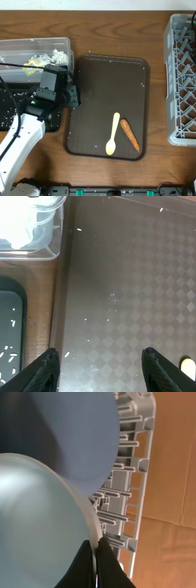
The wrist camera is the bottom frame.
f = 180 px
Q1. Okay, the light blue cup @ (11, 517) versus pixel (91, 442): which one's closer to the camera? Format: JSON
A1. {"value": "light blue cup @ (11, 517)"}

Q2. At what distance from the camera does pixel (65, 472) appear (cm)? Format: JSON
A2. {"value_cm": 18.7}

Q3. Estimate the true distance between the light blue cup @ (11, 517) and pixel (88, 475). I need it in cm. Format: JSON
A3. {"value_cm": 10.7}

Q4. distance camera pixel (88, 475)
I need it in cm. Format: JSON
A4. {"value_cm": 21.9}

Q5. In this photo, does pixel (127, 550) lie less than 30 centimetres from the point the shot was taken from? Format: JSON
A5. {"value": false}

